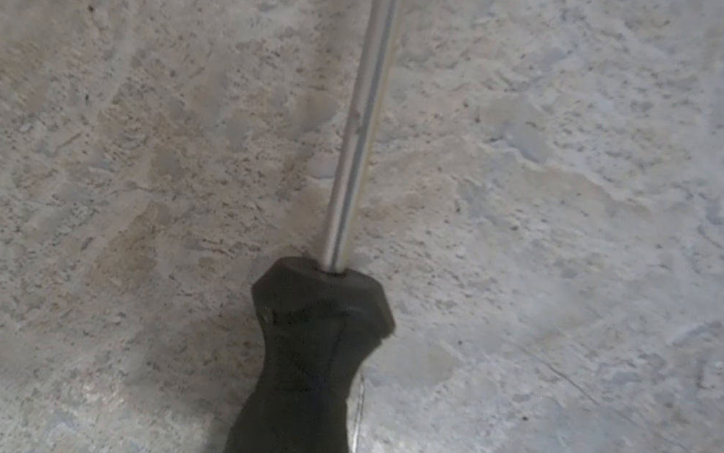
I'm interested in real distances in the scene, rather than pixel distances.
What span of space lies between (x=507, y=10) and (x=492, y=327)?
0.066 metres

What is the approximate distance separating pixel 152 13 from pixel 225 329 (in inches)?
2.67

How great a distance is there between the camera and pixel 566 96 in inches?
4.68

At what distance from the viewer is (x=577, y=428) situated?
13.7cm

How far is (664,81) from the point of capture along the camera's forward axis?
124 mm

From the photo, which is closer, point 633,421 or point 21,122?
point 21,122

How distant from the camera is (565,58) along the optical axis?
11.7 centimetres

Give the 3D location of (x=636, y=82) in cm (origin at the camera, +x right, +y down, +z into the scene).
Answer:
(5.6, -2.9, 12.2)

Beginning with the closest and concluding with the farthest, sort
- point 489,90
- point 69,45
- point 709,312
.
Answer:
point 69,45 < point 489,90 < point 709,312

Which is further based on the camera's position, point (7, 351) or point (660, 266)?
point (660, 266)

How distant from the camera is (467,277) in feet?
0.401

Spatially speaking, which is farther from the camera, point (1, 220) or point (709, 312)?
point (709, 312)

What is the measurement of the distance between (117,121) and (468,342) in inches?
3.69

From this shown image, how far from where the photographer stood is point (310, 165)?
108mm

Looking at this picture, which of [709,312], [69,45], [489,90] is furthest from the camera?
[709,312]

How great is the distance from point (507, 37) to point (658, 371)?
0.083 metres

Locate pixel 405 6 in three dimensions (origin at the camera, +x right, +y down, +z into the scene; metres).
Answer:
(0.008, -0.043, 0.106)

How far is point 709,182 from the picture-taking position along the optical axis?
13.1 cm

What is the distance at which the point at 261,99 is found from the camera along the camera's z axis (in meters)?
0.103

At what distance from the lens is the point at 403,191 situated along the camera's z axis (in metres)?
0.114

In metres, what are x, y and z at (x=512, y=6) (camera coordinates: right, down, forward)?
(0.030, -0.043, 0.112)

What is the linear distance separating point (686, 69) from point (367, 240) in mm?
75
